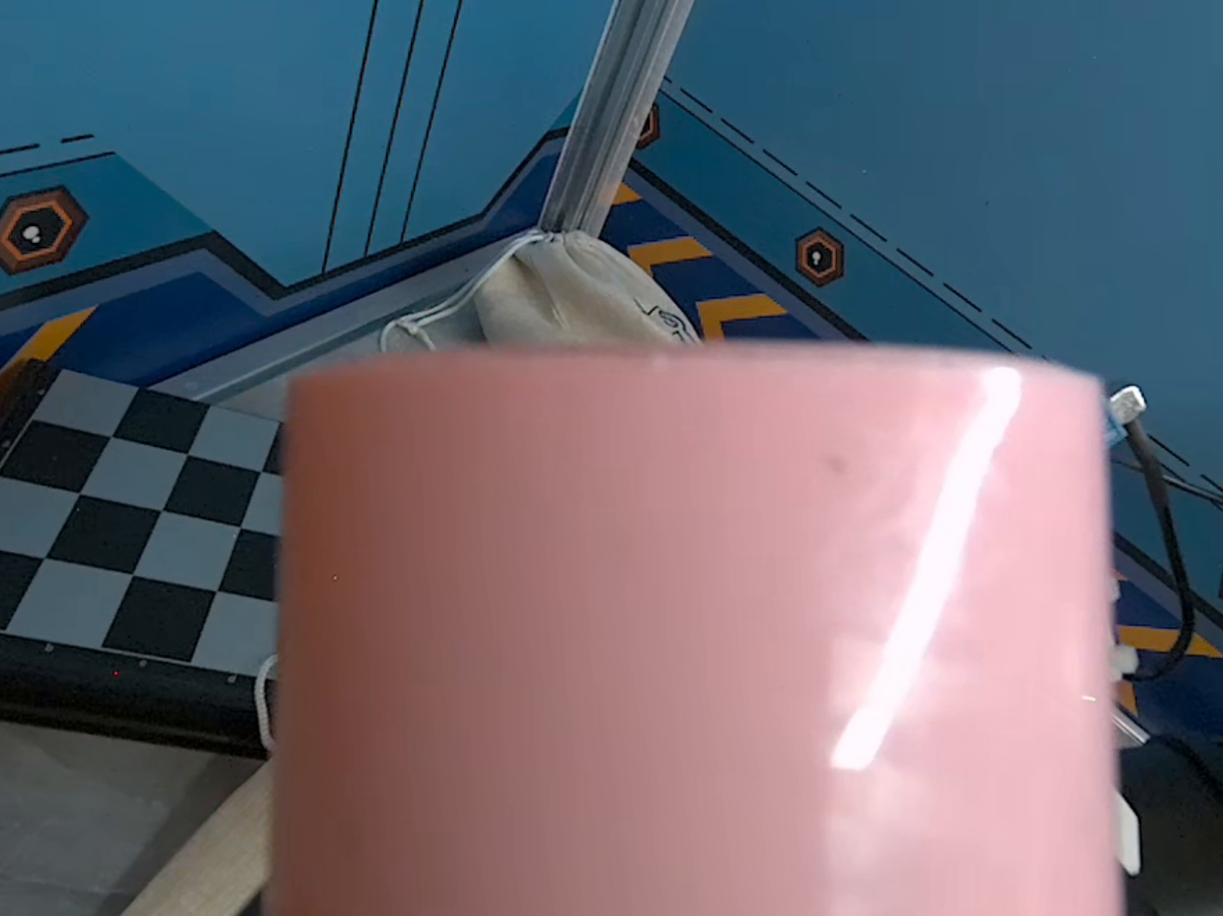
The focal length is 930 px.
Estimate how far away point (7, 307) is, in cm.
45.9
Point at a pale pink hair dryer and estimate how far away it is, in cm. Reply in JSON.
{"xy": [698, 858], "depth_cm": 5.8}
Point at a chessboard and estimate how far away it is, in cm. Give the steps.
Pixel: (68, 597)
Edges: (45, 721), (96, 378)
Apparent span = √((96 − 45)² + (721 − 378)²) = 347 px
Actual span ≈ 16.1 cm
Depth = focal length × actual span ÷ apparent span = 930 × 16.1 ÷ 347 = 43.1 cm
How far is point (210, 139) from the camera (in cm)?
50.0
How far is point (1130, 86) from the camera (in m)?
0.620
